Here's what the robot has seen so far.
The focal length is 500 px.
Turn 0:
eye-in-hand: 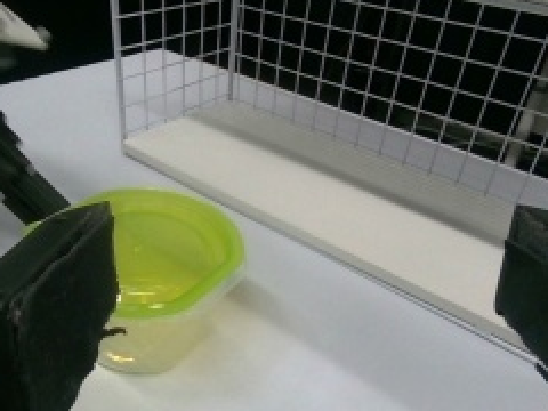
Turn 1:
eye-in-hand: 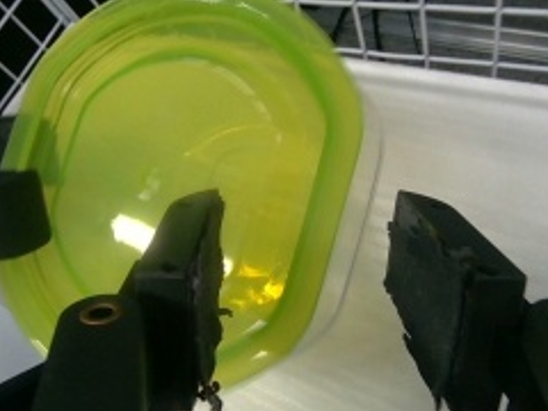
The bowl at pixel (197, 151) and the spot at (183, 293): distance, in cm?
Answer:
Approximately 7.4 cm
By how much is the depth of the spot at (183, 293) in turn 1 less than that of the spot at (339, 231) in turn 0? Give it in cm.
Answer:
29.9 cm
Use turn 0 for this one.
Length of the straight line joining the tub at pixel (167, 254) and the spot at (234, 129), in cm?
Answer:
Approximately 22.4 cm
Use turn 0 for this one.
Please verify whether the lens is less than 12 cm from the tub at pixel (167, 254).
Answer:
Nope
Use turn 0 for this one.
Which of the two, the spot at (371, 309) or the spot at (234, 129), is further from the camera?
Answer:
The spot at (234, 129)
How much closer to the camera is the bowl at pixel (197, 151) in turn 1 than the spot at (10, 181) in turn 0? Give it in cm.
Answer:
15.3 cm
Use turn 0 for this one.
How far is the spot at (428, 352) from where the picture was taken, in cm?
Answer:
Approximately 29.7 cm
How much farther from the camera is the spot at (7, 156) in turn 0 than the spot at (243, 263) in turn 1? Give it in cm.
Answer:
16.9 cm
